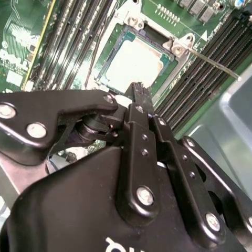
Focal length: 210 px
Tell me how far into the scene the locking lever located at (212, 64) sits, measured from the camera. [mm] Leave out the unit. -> 192
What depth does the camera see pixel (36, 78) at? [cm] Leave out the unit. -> 19.1
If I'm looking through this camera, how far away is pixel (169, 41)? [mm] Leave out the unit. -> 180
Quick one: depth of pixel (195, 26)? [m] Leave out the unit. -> 0.175
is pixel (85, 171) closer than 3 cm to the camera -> no
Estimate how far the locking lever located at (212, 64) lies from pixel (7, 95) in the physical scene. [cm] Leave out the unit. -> 17.6
